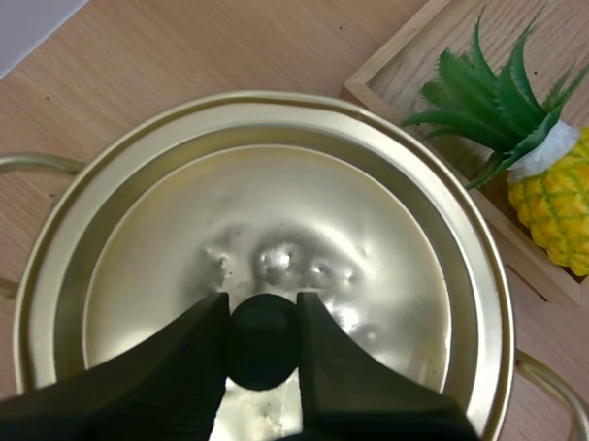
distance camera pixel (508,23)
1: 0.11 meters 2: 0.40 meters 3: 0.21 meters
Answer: 3
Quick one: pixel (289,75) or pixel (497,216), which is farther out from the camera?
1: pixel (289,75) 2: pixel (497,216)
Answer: 1
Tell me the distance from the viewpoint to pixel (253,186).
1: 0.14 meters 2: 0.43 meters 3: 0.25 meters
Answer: 1
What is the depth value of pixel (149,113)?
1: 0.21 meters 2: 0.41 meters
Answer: 1
